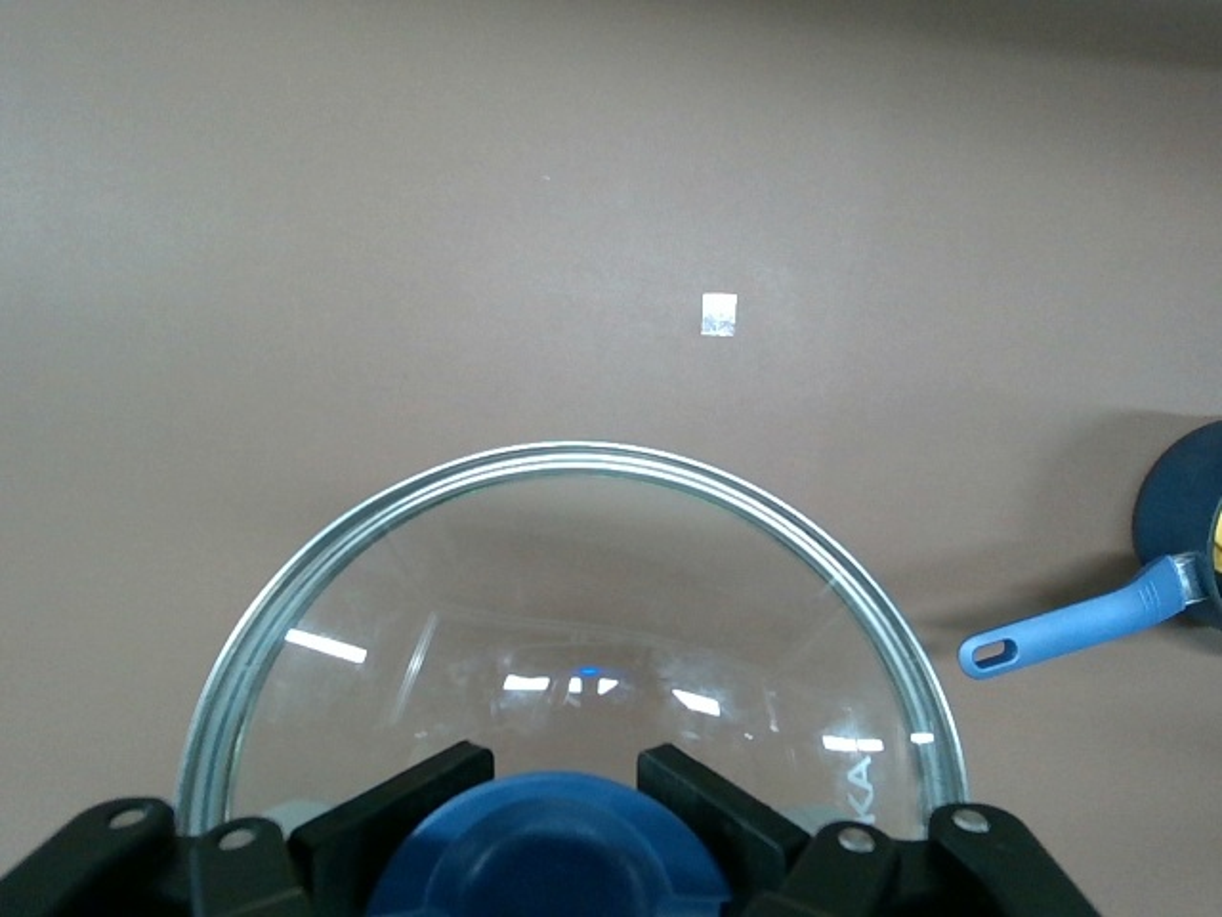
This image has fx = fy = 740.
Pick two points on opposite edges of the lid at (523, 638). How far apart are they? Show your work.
Real span ≈ 15.9 cm
Opposite edges: (232, 637), (916, 640)
Span in the image = √((916 - 232)² + (640 - 637)²) = 684 px
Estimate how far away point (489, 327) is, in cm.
54.4
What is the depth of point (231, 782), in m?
0.170
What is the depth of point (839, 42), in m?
0.519
